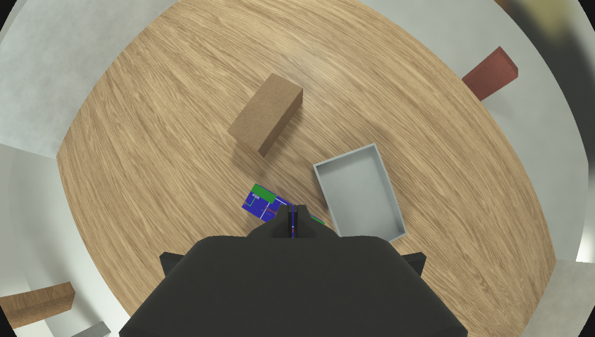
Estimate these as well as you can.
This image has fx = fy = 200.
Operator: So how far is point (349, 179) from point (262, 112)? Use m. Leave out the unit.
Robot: 0.172
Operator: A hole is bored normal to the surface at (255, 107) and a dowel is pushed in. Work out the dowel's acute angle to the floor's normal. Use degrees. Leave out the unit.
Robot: 0
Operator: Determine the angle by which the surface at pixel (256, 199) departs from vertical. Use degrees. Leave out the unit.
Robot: 90
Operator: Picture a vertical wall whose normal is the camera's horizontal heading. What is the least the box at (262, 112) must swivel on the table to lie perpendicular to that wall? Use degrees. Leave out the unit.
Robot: 36
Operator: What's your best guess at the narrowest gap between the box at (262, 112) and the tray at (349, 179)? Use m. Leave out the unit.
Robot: 0.075
